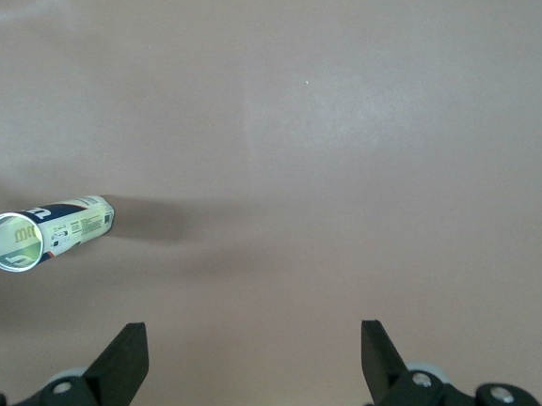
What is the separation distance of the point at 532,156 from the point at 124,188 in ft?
2.340

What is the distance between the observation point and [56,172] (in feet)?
2.113

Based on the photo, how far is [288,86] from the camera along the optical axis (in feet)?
2.010

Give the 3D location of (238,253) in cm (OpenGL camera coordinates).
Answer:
(-5.8, -9.0, -65.7)

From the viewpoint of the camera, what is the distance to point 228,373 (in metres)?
0.693

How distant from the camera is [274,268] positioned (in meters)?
0.659

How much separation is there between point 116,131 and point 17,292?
35.8 centimetres

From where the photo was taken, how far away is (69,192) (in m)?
0.649

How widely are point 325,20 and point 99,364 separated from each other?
610mm

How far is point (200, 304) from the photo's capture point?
2.210 ft

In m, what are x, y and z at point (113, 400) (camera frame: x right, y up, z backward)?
(-0.052, -0.065, -0.122)

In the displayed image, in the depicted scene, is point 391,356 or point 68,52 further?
point 68,52

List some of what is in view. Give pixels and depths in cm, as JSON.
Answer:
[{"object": "can", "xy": [46, 232], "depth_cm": 46.4}]

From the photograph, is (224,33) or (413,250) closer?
(224,33)

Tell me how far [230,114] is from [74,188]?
0.306 meters

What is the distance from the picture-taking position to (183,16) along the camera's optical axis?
1.964 ft

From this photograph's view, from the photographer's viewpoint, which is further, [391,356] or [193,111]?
[193,111]

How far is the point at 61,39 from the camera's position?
60.8 centimetres
